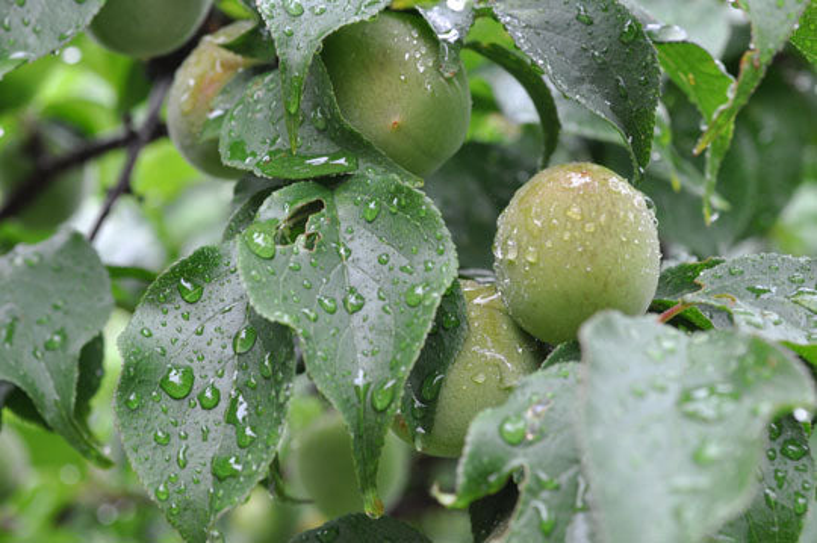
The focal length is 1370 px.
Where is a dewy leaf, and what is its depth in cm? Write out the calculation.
Location: (351, 291)
Edge pixels: (336, 185), (375, 511)
Size in pixels = sqrt((375 - 336)^2 + (511 - 185)^2) = 328 px
True size ≈ 7.1 cm
Distance from the camera = focal length * true size / size in pixels = 1370 * 7.1 / 328 = 29.7 cm
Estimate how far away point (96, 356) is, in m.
0.402
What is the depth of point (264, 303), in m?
0.287
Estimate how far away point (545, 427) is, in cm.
27.4
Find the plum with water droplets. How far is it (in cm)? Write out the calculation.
Location: (575, 250)
Edge pixels: (516, 321), (630, 185)
Size in pixels = sqrt((630 - 516)^2 + (321 - 185)^2) = 177 px
True size ≈ 4.0 cm
Distance from the camera = focal length * true size / size in pixels = 1370 * 4.0 / 177 = 31.0 cm
